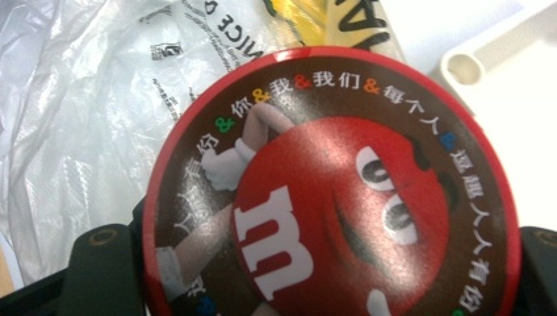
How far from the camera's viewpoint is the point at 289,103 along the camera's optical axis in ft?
0.228

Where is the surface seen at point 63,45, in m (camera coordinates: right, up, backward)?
(-0.116, 0.060, -0.153)

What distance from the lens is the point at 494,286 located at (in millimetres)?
63

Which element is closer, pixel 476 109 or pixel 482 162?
pixel 482 162

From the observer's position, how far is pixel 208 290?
63 mm

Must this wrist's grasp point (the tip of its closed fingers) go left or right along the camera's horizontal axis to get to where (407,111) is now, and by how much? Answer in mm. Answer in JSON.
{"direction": "right", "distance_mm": 23}

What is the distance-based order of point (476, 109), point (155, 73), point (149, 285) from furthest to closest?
point (155, 73)
point (476, 109)
point (149, 285)

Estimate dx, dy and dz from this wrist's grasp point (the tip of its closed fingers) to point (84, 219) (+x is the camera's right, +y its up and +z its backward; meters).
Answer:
(-0.097, -0.022, -0.018)

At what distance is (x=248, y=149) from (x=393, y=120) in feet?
0.116

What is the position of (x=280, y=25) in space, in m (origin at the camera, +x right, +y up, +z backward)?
(0.002, 0.093, -0.200)

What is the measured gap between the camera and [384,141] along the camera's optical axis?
0.068 m

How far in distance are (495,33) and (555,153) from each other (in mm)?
132

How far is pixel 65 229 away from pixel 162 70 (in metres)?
0.109

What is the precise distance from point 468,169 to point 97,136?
7.36 inches

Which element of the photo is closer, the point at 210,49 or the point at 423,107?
the point at 423,107

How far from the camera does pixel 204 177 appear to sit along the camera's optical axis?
6.4 centimetres

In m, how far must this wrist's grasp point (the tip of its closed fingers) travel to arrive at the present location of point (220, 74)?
0.112

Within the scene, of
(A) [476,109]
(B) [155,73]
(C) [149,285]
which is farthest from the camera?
(B) [155,73]

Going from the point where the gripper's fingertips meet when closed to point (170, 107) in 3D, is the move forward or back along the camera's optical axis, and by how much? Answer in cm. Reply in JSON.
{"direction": "forward", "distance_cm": 7.3}

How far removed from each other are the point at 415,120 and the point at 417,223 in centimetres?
2.4

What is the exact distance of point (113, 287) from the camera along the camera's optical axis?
53mm

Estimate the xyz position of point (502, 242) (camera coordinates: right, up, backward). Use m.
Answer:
(0.051, -0.019, -0.064)

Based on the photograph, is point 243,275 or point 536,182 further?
point 536,182

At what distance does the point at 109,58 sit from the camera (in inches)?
7.30

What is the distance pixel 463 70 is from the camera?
0.404ft

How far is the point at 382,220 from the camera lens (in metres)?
0.065

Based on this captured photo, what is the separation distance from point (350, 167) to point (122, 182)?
5.31 inches
